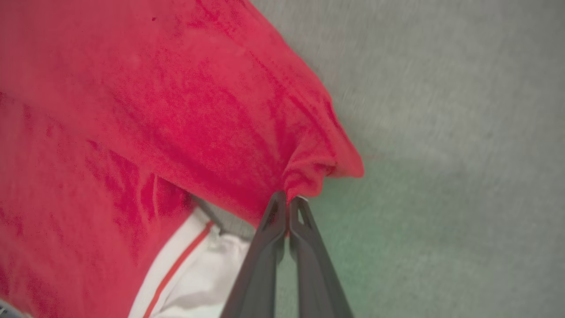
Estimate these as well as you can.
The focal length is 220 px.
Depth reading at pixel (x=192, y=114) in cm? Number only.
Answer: 12.5
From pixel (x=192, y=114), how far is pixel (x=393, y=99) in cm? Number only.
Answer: 11.3
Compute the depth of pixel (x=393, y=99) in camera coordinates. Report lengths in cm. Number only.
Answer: 12.0
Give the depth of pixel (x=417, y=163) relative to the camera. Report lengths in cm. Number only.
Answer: 12.0
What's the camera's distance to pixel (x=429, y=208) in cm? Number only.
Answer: 12.0
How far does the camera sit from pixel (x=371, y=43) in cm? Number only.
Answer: 12.1
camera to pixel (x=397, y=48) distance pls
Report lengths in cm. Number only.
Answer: 12.0
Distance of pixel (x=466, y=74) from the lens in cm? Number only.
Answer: 11.8
